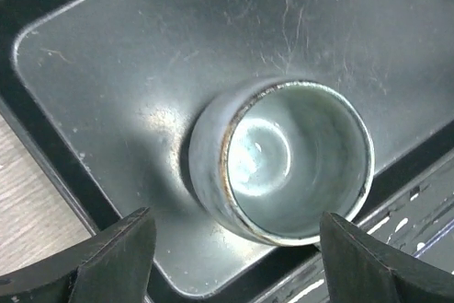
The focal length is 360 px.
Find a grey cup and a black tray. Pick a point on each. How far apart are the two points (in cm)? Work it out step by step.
Grey cup: pixel (281, 153), depth ≈ 25.0 cm
Black tray: pixel (97, 40), depth ≈ 22.5 cm
Difference across the image ≈ 13.7 cm
Depth difference = 25.0 - 22.5 = 2.5 cm
Distance = √(difference across the image² + depth difference²) = √(13.7² + 2.5²) = 13.9 cm
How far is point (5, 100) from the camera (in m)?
0.196
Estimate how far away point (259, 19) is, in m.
0.249
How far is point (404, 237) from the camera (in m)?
0.293
